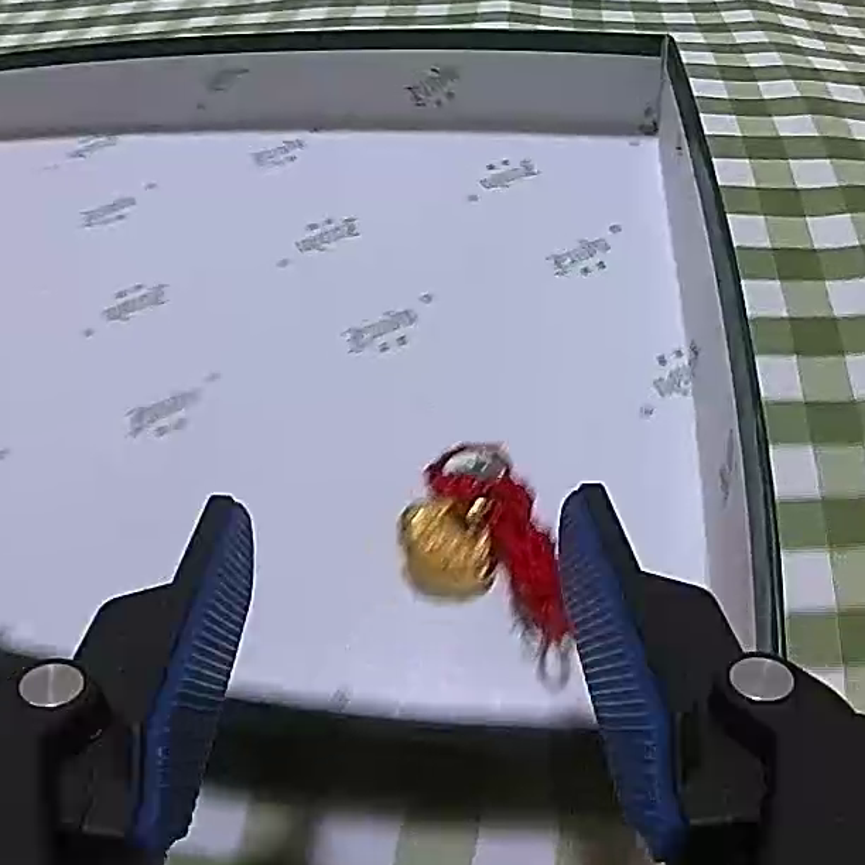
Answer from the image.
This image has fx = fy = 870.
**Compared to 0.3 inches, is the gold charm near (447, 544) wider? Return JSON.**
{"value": true}

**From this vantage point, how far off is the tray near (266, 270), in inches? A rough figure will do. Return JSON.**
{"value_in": 10}

